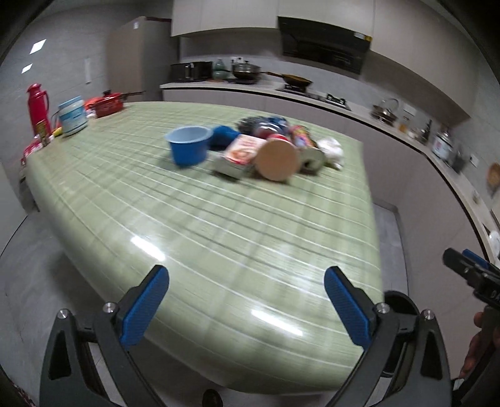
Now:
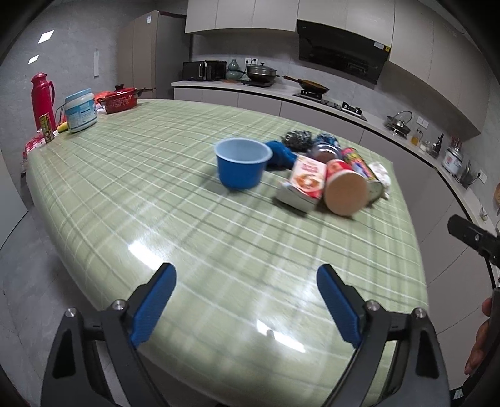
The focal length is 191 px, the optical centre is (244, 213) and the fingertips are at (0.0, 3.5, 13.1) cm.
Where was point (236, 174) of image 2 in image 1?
[181, 153]
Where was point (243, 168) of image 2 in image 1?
[186, 148]
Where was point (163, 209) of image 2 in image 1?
[126, 183]
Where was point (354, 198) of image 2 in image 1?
[283, 163]
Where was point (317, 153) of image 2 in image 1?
[257, 131]
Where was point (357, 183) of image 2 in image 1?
[284, 149]
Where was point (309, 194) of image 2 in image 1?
[238, 162]
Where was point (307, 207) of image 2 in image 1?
[237, 174]
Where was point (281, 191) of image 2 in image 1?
[216, 162]
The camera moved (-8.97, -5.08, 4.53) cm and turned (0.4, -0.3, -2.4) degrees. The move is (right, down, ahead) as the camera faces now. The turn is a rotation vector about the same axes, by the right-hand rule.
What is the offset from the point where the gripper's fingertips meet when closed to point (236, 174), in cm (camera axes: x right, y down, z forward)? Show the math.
In image 1: (181, 153)
Lens distortion: too large to triangulate
Depth by eye ≈ 25.6 cm
Right of the camera = (x - centre x) × depth / focal length = (236 - 244) × 25.6 / 191 = -1.1 cm
Down from the camera = (y - centre y) × depth / focal length = (174 - 213) × 25.6 / 191 = -5.2 cm
From the fingertips = (right, down, depth) - fingertips = (-1.1, -5.2, 25.6) - (0.0, 3.5, 13.1) = (-1.1, -8.7, 12.5) cm
Between the fingers? no
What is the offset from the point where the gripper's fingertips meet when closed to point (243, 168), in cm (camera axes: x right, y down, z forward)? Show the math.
In image 1: (186, 148)
Lens distortion: too large to triangulate
Depth by eye ≈ 24.7 cm
Right of the camera = (x - centre x) × depth / focal length = (243 - 244) × 24.7 / 191 = -0.1 cm
Down from the camera = (y - centre y) × depth / focal length = (168 - 213) × 24.7 / 191 = -5.8 cm
From the fingertips = (right, down, depth) - fingertips = (-0.1, -5.8, 24.7) - (0.0, 3.5, 13.1) = (-0.1, -9.3, 11.6) cm
Between the fingers? no
